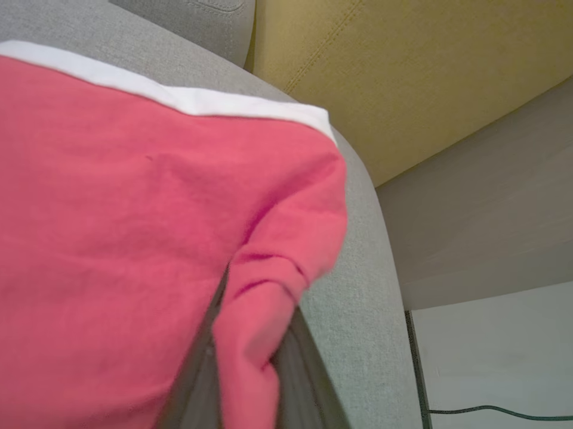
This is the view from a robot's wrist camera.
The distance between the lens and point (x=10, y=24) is 14.2 centimeters.
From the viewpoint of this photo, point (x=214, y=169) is 15.3 centimeters away.
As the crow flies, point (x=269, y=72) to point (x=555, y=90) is 36.9 centimeters.
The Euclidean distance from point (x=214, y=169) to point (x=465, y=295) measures 61.5 centimeters.
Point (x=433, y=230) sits 50.8 centimeters from the camera.
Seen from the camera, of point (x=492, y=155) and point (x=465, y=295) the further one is point (x=465, y=295).
